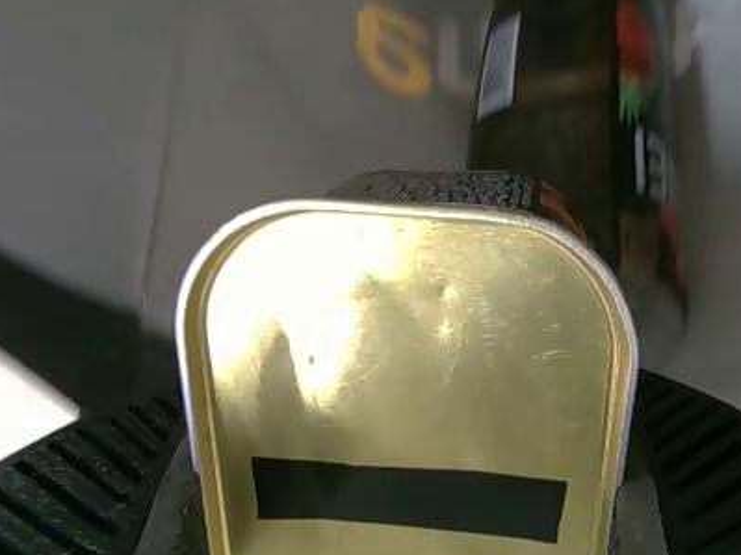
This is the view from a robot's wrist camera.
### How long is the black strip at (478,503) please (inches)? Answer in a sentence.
In the real world, the longest dimension of the black strip at (478,503) is about 1.6 in.

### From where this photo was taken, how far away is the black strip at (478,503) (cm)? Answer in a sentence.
The depth of the black strip at (478,503) is 9.4 cm.

